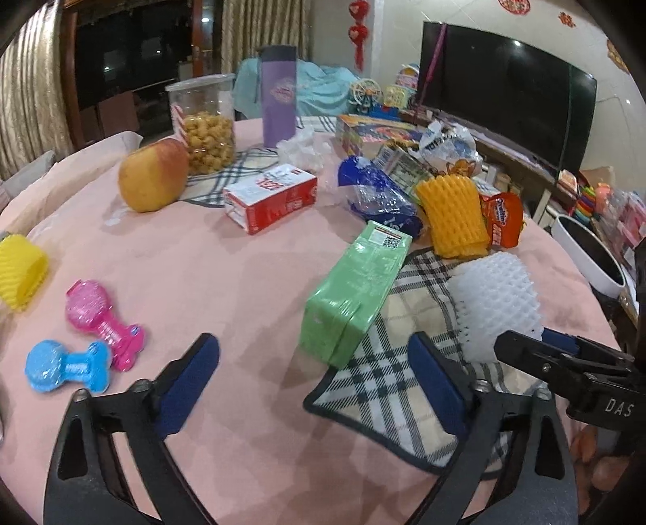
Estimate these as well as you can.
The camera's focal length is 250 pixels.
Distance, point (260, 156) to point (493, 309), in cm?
They're about 37.5 centimeters apart.
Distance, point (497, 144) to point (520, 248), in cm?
They're about 133.5 centimeters apart.
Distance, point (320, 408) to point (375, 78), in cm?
They're about 230.4 centimeters apart.
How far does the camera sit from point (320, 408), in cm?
Somewhere near 11.7 centimeters.
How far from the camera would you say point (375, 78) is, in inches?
The depth is 63.7 inches.
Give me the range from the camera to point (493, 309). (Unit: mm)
I'd say 115 millimeters.
